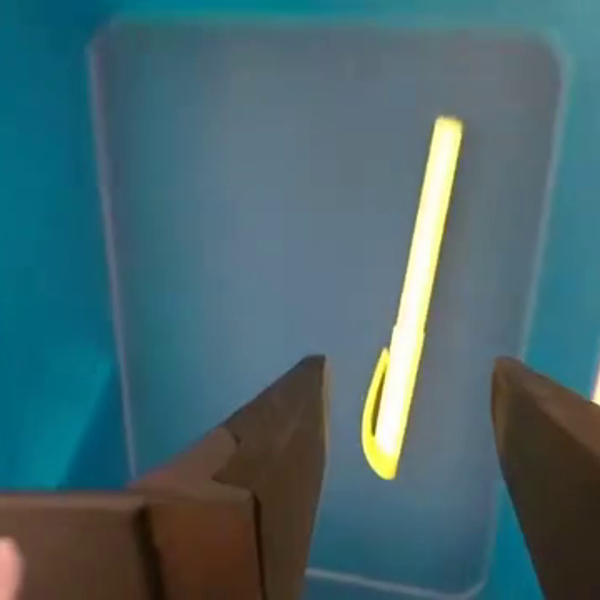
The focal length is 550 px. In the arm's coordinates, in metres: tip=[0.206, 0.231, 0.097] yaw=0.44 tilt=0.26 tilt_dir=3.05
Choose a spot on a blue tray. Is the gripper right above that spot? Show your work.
Blue tray: pixel (29, 250)
Where the gripper would land: (453, 289)
Gap right in the image ≈ -0.137 m
Gap up in the image ≈ 0.017 m
Image right, in the arm's axes = (cos(yaw), sin(yaw)) = (cos(0.44), sin(0.44)) = (0.905, 0.426)
Image up, in the arm's axes = (-sin(yaw), cos(yaw)) = (-0.426, 0.905)
Move = gap right · image right + gap up · image up = -0.137 · (0.905, 0.426) + 0.017 · (-0.426, 0.905) = (-0.131, -0.043) m
New position = tip + move = (0.206, 0.231) + (-0.131, -0.043) = (0.075, 0.188) m
Length of the move = √((-0.131)² + (-0.043)²) = 0.138 m
Lined up (within 0.02 m)? 0.138 ≥ 0.02, so no
